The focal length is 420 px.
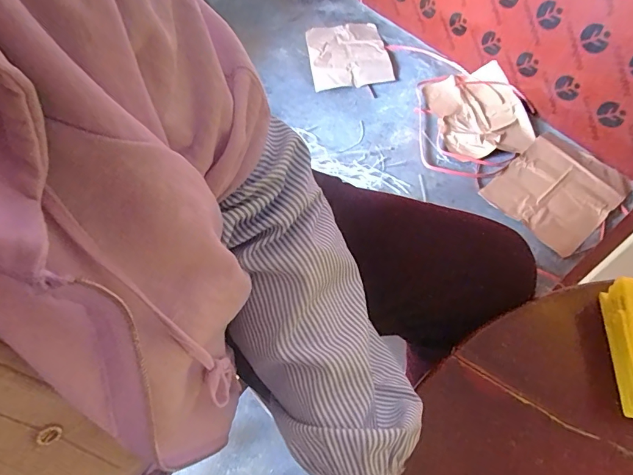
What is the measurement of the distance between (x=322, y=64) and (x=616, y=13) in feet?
2.730

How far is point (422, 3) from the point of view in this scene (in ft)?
4.690

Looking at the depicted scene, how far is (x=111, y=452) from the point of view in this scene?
224 mm

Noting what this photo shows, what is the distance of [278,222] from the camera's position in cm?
28.6

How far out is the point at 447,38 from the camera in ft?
4.684

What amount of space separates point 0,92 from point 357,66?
1.432 metres

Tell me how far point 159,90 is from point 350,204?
30.1 centimetres

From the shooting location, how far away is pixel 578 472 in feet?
1.137

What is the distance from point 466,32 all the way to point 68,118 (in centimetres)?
145.4

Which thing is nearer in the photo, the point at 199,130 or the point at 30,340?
the point at 30,340

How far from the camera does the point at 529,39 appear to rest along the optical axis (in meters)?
1.195

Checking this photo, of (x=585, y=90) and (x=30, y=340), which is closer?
(x=30, y=340)

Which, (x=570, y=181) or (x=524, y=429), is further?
(x=570, y=181)

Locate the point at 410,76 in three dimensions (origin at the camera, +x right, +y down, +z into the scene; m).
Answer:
(0.326, -0.559, 1.453)

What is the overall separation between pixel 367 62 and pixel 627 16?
722 mm

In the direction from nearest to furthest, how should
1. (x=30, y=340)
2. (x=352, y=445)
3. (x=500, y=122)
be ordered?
(x=30, y=340) → (x=352, y=445) → (x=500, y=122)

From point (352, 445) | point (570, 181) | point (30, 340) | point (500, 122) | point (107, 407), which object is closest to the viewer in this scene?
point (30, 340)

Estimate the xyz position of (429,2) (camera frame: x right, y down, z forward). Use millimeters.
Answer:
(380, -794, 1409)

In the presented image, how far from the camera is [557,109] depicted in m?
1.233

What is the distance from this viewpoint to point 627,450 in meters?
0.354

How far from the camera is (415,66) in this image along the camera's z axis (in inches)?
57.23

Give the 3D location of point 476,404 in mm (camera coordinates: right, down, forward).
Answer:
(144, 150, 375)

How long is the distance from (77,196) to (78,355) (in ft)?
0.230
